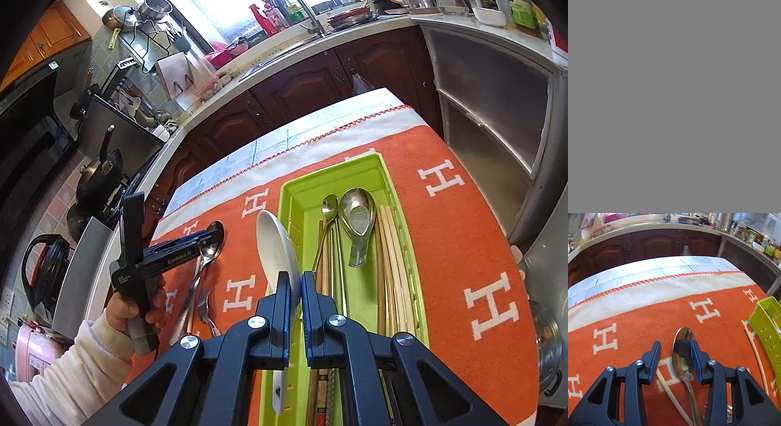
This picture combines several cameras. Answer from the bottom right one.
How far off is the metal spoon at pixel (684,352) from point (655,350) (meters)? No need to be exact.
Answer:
0.04
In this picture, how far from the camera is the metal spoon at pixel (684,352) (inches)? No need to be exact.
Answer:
5
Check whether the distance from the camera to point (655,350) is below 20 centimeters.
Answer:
yes
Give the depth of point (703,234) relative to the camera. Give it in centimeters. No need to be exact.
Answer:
56
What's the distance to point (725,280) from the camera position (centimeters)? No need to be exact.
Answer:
24
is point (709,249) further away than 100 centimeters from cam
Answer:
no
